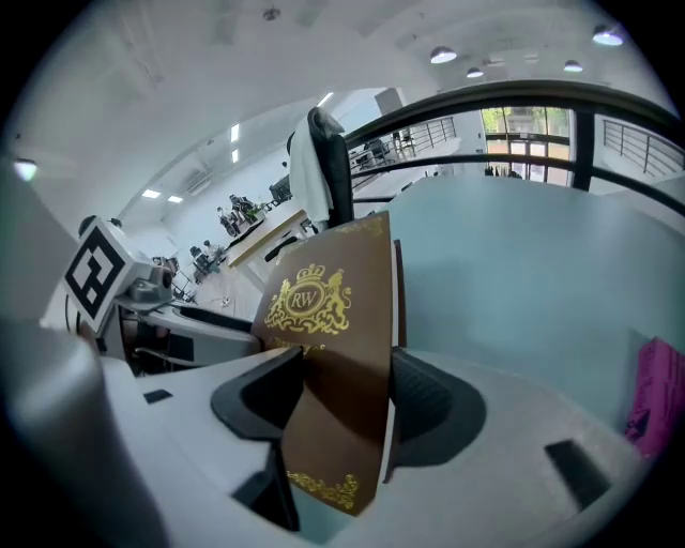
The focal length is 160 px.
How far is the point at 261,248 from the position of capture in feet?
2.903

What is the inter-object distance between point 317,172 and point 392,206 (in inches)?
13.88

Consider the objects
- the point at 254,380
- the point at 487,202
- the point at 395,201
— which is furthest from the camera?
the point at 395,201

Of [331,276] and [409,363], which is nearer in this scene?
[409,363]

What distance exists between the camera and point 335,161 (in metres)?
0.541

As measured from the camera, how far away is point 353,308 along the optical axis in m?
0.116

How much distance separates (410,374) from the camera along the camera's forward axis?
3.00 inches

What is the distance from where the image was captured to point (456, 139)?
4.194 metres

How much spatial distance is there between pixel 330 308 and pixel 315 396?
6.8 centimetres

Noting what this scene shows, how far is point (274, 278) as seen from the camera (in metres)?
0.167

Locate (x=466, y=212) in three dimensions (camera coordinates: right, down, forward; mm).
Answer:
(254, -120, 290)

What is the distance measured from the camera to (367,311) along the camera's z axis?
111mm

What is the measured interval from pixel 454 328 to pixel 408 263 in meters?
0.130

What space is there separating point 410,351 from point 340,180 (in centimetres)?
62.2

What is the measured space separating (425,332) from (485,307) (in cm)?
7.9

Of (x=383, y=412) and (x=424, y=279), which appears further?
(x=424, y=279)

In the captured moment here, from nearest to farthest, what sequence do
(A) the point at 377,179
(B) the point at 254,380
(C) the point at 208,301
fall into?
1. (B) the point at 254,380
2. (C) the point at 208,301
3. (A) the point at 377,179

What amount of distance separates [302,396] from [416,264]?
0.765ft

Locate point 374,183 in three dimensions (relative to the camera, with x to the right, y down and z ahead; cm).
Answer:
(65.1, -207.5, 364.8)

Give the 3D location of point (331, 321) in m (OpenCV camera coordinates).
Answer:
(-0.012, 0.040, 0.119)

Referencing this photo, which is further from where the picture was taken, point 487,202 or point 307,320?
point 487,202

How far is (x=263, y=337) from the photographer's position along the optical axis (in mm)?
138

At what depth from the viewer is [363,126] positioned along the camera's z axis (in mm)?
630
